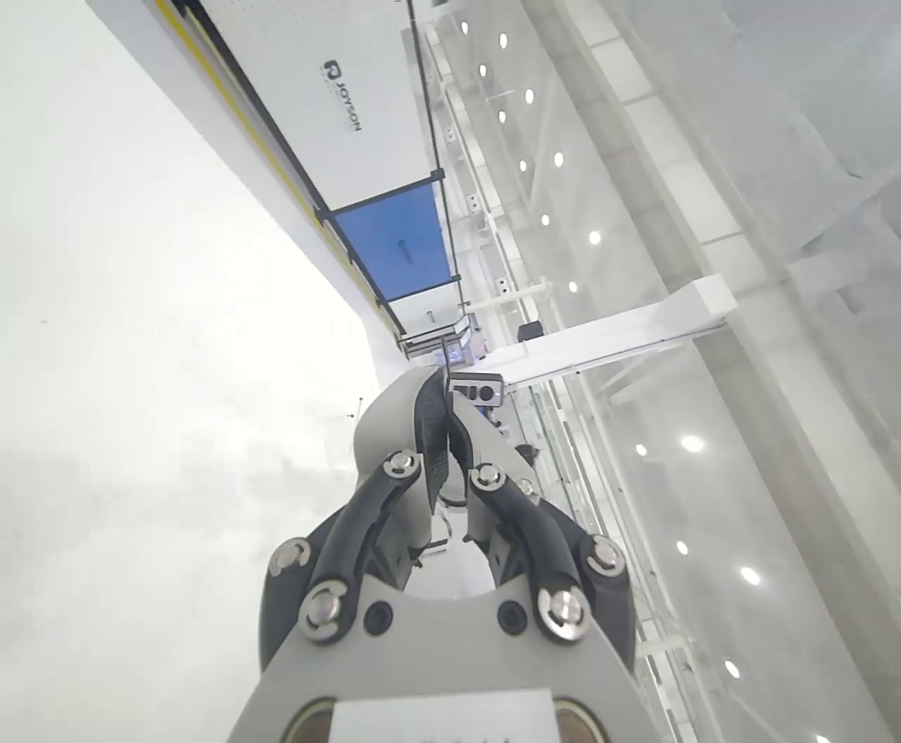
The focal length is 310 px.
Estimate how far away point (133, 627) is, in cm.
16.8
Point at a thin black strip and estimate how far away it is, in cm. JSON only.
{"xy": [436, 174], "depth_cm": 221.9}
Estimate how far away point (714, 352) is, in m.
3.454
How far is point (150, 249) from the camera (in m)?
0.251
